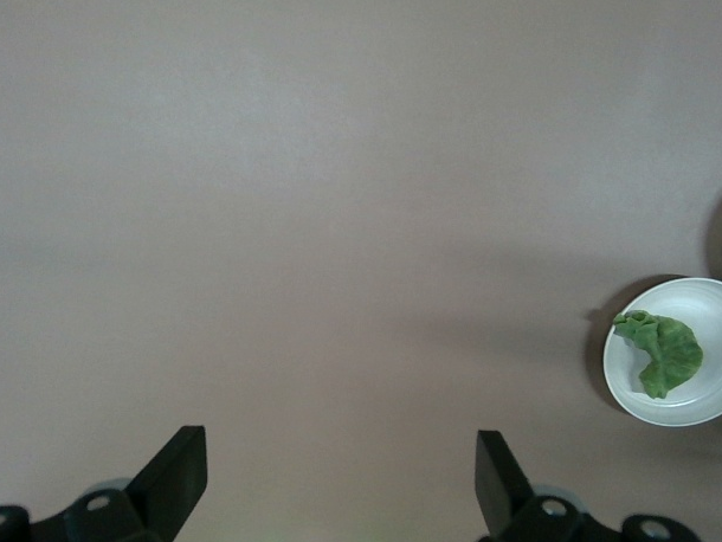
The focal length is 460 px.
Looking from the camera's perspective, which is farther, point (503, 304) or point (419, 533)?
point (419, 533)

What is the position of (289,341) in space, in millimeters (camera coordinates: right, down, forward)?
(-96, 94, 615)

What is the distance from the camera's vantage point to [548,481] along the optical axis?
0.63 metres

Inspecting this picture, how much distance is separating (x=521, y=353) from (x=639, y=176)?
0.859 feet

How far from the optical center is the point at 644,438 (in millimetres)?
608

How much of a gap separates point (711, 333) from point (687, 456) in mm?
180

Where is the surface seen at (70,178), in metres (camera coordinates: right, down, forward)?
(-0.372, -0.119, 0.593)

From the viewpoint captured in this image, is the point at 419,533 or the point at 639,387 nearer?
the point at 639,387

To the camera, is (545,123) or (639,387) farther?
(639,387)

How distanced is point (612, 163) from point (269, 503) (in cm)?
65.2

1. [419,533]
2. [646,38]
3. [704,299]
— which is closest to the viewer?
[646,38]

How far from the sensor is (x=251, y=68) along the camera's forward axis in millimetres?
556

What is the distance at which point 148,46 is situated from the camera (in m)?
0.56

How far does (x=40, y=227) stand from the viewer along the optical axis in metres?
0.61

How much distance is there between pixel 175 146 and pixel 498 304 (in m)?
0.46

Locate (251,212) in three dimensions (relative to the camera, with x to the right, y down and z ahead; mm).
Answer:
(-139, -74, 587)

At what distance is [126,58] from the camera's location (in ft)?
1.84

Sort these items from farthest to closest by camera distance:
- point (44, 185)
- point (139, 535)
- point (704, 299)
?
point (44, 185) → point (704, 299) → point (139, 535)

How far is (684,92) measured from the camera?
0.53 meters

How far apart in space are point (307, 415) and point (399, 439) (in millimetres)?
132

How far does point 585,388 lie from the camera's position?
0.60 meters

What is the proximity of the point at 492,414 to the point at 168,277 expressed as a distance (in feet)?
1.55

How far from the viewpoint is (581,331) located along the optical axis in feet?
1.93
